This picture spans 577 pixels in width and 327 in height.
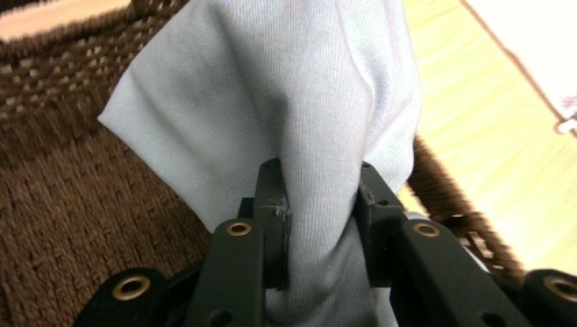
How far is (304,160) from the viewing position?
0.083 m

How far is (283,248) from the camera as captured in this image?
8.0 cm

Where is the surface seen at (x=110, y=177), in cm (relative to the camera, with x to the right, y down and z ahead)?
(-14.1, 1.1, 23.3)

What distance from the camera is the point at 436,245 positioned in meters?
0.065

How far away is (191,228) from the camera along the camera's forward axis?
9.11 inches

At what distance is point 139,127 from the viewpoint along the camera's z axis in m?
0.125

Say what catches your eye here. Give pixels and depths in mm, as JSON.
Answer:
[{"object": "basket weave", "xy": [60, 225], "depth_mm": 218}, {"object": "cloth", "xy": [286, 136], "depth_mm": 85}]

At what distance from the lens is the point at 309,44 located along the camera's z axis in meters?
0.083

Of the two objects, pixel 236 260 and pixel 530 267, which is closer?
pixel 236 260

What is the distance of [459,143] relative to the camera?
301 mm

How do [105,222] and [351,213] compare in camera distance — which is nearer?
[351,213]

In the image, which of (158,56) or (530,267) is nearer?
(158,56)

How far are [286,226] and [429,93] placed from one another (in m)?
0.294

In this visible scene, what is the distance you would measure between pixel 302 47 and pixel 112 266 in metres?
0.216

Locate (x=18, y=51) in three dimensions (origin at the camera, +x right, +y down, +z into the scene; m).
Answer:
(-0.171, -0.071, 0.186)

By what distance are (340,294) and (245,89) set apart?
7.1cm

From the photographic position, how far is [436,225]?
0.241ft

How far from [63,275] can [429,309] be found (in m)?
0.246
